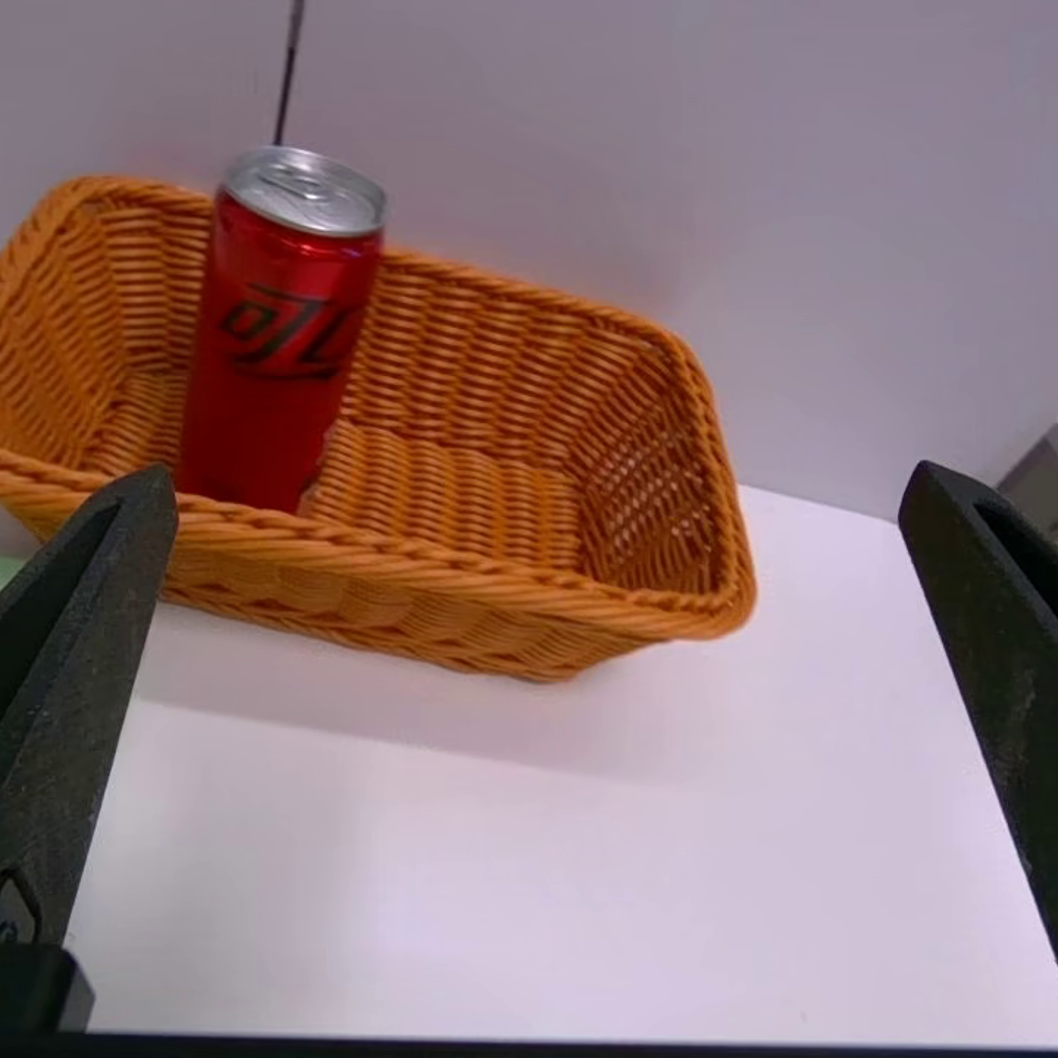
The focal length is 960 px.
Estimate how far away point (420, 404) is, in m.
0.463
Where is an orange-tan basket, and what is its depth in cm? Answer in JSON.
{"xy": [500, 394], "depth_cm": 46.3}
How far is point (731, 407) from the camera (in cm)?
50.4
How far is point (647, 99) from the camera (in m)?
0.392
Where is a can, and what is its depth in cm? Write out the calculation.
Pixel: (299, 218)
Edges: (199, 316), (357, 340)
Apparent span = √((357 - 199)² + (340 - 316)²) = 160 px
Actual span ≈ 5.2 cm
Depth = focal length × actual span / apparent span = 960 × 5.2 / 160 = 31.2 cm
